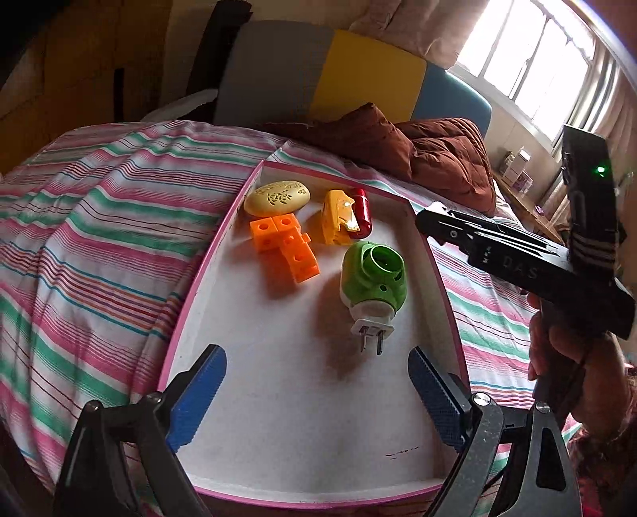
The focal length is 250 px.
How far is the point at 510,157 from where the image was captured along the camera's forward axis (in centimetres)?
95.2

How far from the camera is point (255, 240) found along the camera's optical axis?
0.624 feet

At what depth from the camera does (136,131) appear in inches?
11.98

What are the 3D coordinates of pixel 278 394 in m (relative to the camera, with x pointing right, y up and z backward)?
(-0.023, -0.070, -0.136)

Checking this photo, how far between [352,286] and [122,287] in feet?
0.595

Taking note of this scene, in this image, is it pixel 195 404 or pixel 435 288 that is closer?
pixel 195 404

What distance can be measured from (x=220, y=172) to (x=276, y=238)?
0.156 m

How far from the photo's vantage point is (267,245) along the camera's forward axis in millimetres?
197

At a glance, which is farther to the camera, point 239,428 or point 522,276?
point 239,428

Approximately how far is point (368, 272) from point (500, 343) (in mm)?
207

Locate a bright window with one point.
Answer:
(530, 60)

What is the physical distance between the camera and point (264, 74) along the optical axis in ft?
2.162

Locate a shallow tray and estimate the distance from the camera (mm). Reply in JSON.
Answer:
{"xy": [434, 271], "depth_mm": 209}

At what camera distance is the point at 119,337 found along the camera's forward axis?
0.126m

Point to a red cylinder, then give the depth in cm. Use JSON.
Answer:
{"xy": [360, 213], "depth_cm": 23.8}

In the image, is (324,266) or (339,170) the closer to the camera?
(324,266)

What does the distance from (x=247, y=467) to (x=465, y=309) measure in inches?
9.93

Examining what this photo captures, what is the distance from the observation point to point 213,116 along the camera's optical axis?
2.488ft

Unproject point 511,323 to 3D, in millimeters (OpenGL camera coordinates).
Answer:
(273, -63, -256)

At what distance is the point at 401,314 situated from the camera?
0.654 ft
